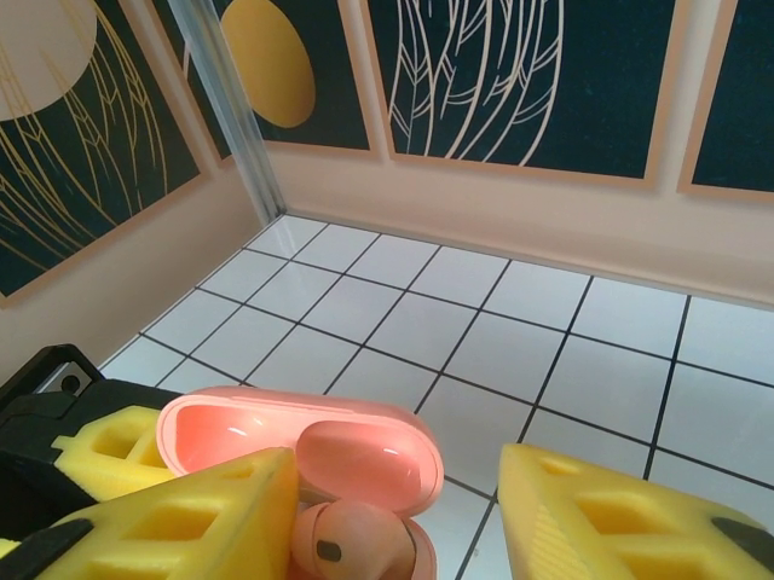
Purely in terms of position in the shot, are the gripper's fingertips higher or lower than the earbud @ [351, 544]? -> In the shot, the gripper's fingertips appear higher than the earbud @ [351, 544].
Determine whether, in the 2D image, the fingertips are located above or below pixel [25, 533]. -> In the 2D image, the fingertips are above pixel [25, 533].
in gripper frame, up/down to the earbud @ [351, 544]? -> Roughly 4 mm down.
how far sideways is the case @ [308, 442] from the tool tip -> It's 18 mm to the left.
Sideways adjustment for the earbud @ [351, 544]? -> Roughly 8 mm to the left.
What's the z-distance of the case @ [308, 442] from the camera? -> Approximately 96 mm.
